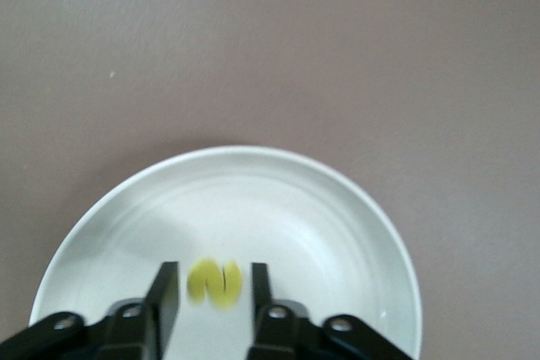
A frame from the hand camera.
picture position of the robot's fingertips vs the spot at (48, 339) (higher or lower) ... higher
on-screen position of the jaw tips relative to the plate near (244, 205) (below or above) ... below
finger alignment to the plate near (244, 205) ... 0.014 m to the right; 0.026 m up
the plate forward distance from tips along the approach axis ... 0.041 m
